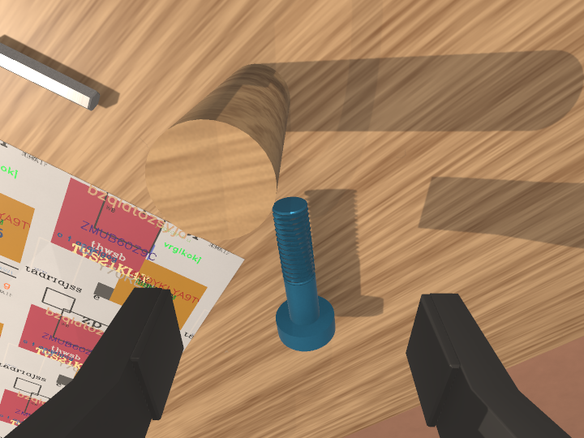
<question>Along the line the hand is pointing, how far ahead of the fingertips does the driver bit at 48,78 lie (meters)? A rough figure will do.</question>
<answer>0.07 meters.</answer>
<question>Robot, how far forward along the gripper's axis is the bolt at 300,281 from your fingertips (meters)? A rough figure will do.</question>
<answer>0.06 meters.</answer>
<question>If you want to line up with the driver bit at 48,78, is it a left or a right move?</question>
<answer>Left.</answer>
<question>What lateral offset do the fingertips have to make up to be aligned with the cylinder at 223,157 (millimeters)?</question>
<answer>14 millimeters to the left.</answer>
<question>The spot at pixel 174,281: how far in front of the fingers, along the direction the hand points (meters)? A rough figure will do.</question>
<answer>0.08 meters.</answer>
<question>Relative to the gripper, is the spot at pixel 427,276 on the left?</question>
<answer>No.</answer>
